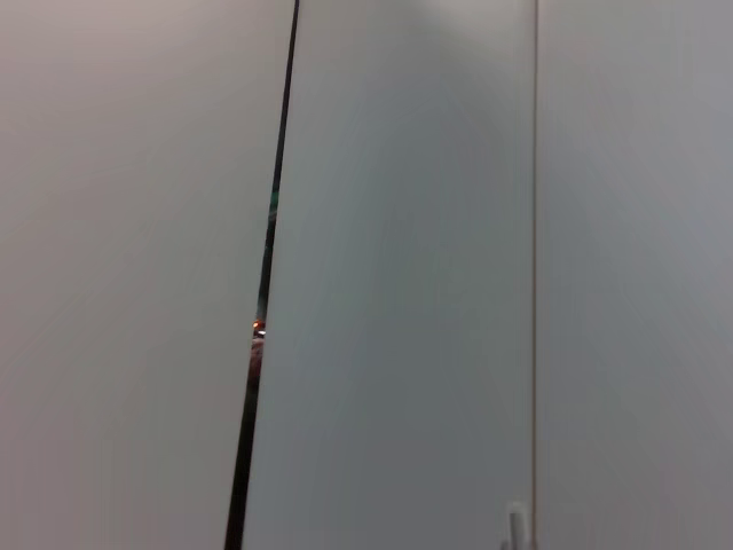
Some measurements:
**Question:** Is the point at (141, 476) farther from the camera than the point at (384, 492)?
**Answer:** Yes.

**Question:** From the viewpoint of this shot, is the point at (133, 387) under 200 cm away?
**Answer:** Yes.

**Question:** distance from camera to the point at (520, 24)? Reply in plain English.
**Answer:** Seen from the camera, the point at (520, 24) lies at a depth of 59.0 cm.

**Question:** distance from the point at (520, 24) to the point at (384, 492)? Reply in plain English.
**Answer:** The distance from the point at (520, 24) to the point at (384, 492) is 41.7 cm.

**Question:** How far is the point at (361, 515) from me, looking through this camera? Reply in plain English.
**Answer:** The estimated depth of the point at (361, 515) from the camera is 62.7 cm.

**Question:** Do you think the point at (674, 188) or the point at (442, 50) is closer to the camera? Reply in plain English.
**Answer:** Comparing the point at (674, 188) with the point at (442, 50), the nearer to the camera is the point at (674, 188).

